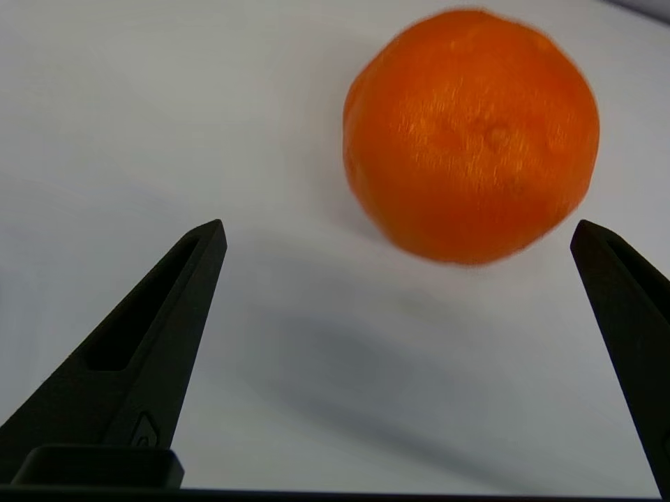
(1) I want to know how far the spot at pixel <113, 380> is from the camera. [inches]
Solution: around 2.9 in
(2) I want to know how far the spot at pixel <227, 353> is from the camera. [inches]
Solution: around 9.4 in
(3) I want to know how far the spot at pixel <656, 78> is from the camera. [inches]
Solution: around 10.8 in
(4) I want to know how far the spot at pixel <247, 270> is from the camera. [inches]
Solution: around 9.5 in
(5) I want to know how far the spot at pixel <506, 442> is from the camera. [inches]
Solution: around 10.4 in
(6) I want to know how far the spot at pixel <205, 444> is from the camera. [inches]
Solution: around 9.2 in
